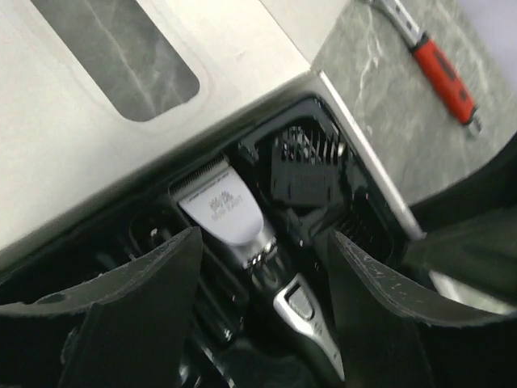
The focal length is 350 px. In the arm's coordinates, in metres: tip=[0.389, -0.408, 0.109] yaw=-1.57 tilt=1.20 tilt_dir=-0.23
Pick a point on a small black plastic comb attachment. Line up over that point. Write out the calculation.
Small black plastic comb attachment: pixel (304, 171)
Spot straight below the gripper: (224, 246)
Gap right in the picture ≈ 0.047 m
Gap up in the picture ≈ 0.048 m
Picture right, in the arm's axes = (cos(yaw), sin(yaw)) = (cos(-1.57), sin(-1.57)) = (0.001, -1.000)
Picture up, in the arm's axes = (-sin(yaw), cos(yaw)) = (1.000, 0.001)
Move = gap right * picture right + gap up * picture up = 0.047 * (0.001, -1.000) + 0.048 * (1.000, 0.001) = (0.048, -0.047) m
Goal = tip + move = (0.389, -0.408) + (0.048, -0.047) = (0.437, -0.455) m
Length of the move = sqrt(0.048^2 + (-0.047)^2) = 0.067 m
Lined up to begin with (within 0.02 m)? 0.067 >= 0.02, so no
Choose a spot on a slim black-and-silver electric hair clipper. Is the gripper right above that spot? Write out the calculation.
Slim black-and-silver electric hair clipper: pixel (228, 213)
Spot straight below the gripper: (224, 246)
Gap right in the picture ≈ 0.002 m
Gap up in the picture ≈ 0.019 m
Picture right, in the arm's axes = (cos(yaw), sin(yaw)) = (cos(-1.57), sin(-1.57)) = (0.001, -1.000)
Picture up, in the arm's axes = (-sin(yaw), cos(yaw)) = (1.000, 0.001)
Move = gap right * picture right + gap up * picture up = 0.002 * (0.001, -1.000) + 0.019 * (1.000, 0.001) = (0.019, -0.002) m
Goal = tip + move = (0.389, -0.408) + (0.019, -0.002) = (0.408, -0.410) m
Length of the move = sqrt(0.019^2 + (-0.002)^2) = 0.019 m
Lined up (within 0.02 m)? 0.019 < 0.02, so yes
